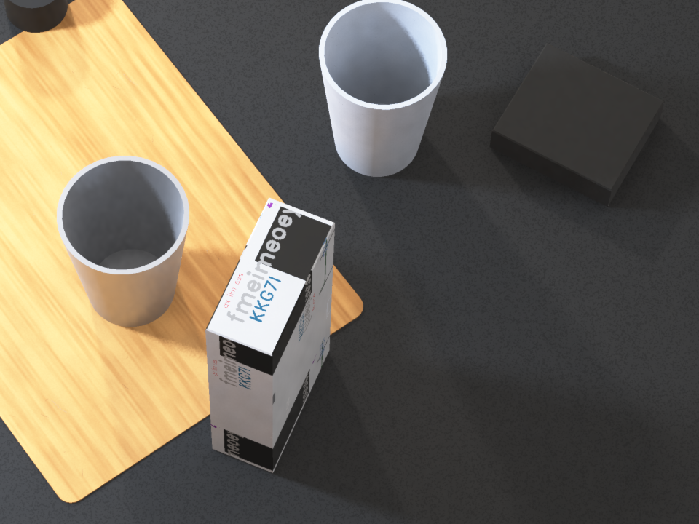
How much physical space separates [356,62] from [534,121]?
4.46 inches

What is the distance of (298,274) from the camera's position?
1.416 meters

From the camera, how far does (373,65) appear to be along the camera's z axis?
161.7 cm

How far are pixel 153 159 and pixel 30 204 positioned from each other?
7.9cm

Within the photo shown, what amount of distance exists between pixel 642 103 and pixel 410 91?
14.0cm

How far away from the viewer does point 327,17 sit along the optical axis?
66.17 inches

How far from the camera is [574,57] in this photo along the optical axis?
1.648 m

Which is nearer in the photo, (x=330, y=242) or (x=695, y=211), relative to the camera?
(x=330, y=242)

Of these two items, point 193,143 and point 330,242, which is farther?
point 193,143

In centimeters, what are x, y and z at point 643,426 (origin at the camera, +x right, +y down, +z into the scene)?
(17.0, 9.5, 156.9)

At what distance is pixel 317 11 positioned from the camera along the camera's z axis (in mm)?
1682

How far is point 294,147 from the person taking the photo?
1641 mm

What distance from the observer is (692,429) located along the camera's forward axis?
1.569 meters

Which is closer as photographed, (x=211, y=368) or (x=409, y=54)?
(x=211, y=368)

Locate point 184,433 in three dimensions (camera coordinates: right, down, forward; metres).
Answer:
(-0.095, 0.098, 1.561)

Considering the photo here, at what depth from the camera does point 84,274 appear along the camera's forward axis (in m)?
1.520

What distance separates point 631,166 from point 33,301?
1.208ft
